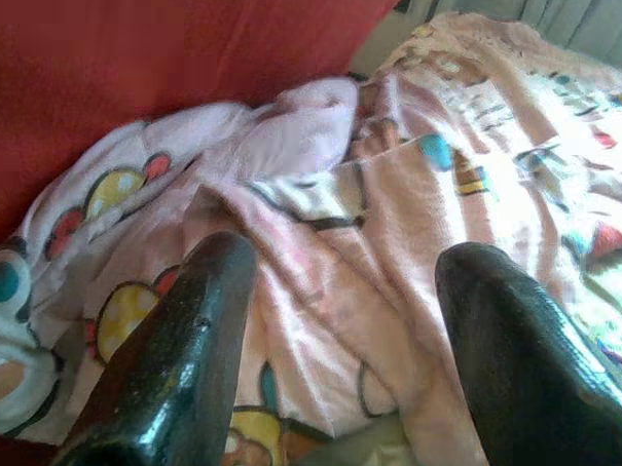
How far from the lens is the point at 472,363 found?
83mm

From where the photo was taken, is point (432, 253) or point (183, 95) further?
point (183, 95)

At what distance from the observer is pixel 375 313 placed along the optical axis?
1.025ft

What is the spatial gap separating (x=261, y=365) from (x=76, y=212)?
0.183m

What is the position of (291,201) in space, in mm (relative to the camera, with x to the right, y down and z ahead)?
(-16, -26, 346)

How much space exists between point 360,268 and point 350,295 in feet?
0.077

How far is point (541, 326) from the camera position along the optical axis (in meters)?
0.063

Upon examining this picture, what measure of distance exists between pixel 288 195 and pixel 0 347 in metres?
0.231

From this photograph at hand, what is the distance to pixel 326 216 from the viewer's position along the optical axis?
0.345 m

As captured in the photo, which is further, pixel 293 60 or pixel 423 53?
pixel 423 53

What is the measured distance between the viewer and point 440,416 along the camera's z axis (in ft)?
0.938

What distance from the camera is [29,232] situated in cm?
29.4

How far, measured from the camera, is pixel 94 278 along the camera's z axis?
1.042 feet

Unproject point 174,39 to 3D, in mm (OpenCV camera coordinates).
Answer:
(-109, -154, 329)

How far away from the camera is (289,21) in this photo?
0.426 metres

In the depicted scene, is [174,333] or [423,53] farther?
[423,53]

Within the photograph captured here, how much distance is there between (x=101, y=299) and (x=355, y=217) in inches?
8.22

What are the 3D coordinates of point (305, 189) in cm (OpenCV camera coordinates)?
(-0.4, -3.8, 36.0)

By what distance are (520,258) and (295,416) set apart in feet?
0.829

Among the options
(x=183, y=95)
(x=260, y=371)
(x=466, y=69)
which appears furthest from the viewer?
(x=466, y=69)

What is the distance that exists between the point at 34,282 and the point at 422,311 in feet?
0.916

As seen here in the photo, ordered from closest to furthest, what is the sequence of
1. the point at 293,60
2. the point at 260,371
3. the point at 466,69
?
the point at 260,371
the point at 293,60
the point at 466,69

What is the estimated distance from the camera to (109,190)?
332 mm
